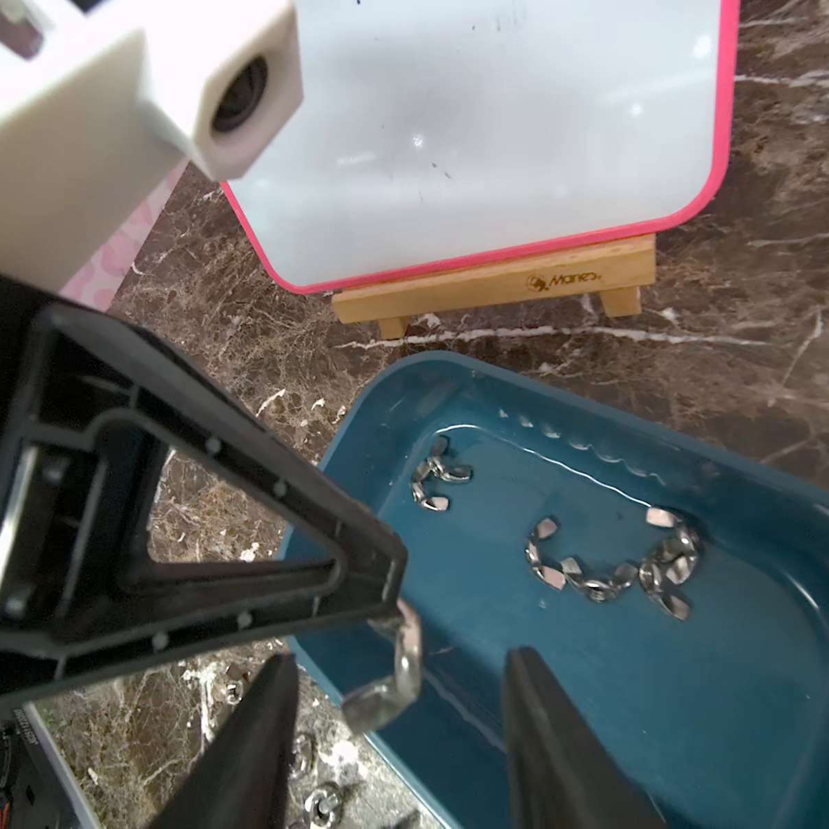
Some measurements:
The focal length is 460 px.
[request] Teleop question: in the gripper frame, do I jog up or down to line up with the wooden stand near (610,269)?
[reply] Up.
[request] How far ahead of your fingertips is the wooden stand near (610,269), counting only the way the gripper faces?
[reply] 17.6 centimetres.
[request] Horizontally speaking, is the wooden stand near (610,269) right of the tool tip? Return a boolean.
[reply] True
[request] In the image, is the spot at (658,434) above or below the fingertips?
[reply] Above.
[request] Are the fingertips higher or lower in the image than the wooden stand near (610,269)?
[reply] Lower.
